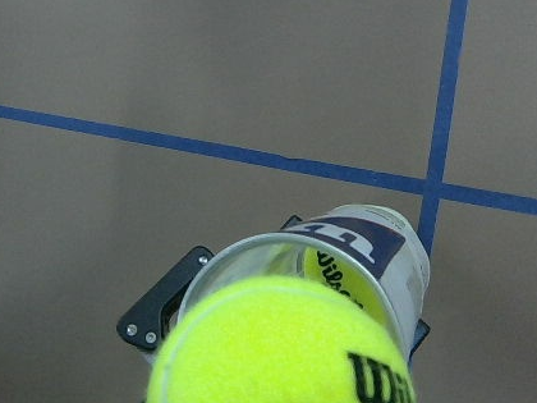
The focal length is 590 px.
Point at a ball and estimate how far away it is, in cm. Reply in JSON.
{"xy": [275, 361], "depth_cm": 12.0}
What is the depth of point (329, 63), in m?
0.40
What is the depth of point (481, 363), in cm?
35.9
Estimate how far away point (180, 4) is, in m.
0.45
